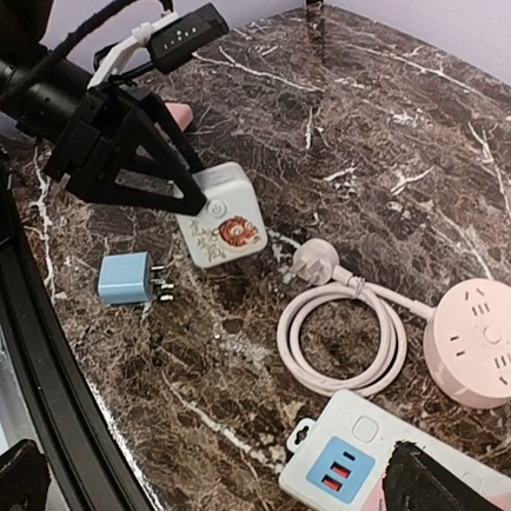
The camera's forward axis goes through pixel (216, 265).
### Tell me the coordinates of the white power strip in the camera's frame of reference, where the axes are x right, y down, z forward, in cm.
(7.5, 12.8, 22.5)

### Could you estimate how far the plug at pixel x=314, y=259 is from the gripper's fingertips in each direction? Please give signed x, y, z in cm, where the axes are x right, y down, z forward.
(7.8, -5.7, 22.2)

